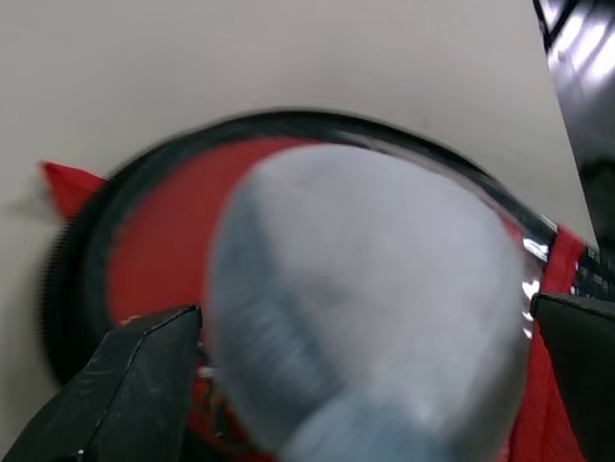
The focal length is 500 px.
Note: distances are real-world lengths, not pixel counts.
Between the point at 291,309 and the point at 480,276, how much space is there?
3.8 cm

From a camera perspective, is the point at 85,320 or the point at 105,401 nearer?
the point at 105,401

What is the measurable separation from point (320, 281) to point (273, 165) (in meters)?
0.037

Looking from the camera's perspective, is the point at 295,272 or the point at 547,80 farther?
the point at 547,80

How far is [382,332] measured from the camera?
0.082 meters

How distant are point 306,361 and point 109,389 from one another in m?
0.030

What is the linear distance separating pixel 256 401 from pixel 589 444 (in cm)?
5.6

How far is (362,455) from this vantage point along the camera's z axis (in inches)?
2.69

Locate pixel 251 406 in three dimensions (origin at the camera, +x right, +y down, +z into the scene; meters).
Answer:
(-0.010, 0.032, 0.090)

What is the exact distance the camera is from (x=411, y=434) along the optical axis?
7.0 centimetres

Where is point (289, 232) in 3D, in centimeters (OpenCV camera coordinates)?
(-0.3, 0.0, 9.4)

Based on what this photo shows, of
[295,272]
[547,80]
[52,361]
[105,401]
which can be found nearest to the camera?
[105,401]

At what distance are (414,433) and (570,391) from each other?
1.33 inches

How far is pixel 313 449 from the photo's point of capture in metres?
0.072

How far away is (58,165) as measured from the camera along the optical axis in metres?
0.174

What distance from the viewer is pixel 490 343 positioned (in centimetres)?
8.8

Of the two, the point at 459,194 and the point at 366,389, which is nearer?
the point at 366,389

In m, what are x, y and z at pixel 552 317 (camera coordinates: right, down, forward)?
(0.047, 0.016, 0.093)

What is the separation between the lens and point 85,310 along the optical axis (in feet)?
0.447

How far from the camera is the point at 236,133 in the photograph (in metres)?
0.192

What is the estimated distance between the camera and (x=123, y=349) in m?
0.073

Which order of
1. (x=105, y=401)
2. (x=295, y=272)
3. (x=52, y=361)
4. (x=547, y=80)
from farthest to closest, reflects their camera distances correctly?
(x=547, y=80) → (x=52, y=361) → (x=295, y=272) → (x=105, y=401)
